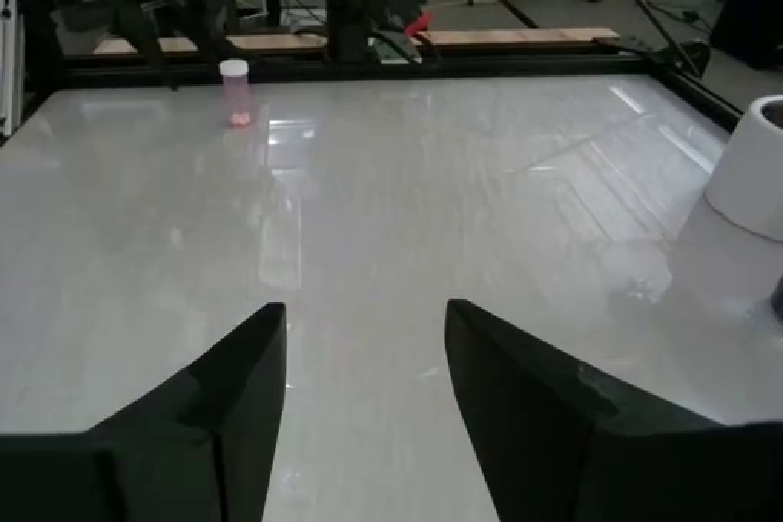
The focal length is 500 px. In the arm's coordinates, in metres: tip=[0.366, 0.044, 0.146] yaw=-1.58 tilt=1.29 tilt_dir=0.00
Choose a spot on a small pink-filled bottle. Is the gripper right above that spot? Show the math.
Small pink-filled bottle: pixel (234, 68)
Going straight down, the gripper lands: below the picture
Gap right in the picture: about -0.104 m
Gap up in the picture: about 0.414 m
Picture right, in the arm's axes = (cos(yaw), sin(yaw)) = (cos(-1.58), sin(-1.58)) = (-0.009, -1.000)
Picture up, in the arm's axes = (-sin(yaw), cos(yaw)) = (1.000, -0.009)
Move = gap right * picture right + gap up * picture up = -0.104 * (-0.009, -1.000) + 0.414 * (1.000, -0.009) = (0.415, 0.100) m
Goal = tip + move = (0.366, 0.044) + (0.415, 0.100) = (0.781, 0.144) m
Length of the move = sqrt(0.415^2 + 0.100^2) = 0.427 m
Lined up (within 0.02 m)? 0.427 >= 0.02, so no
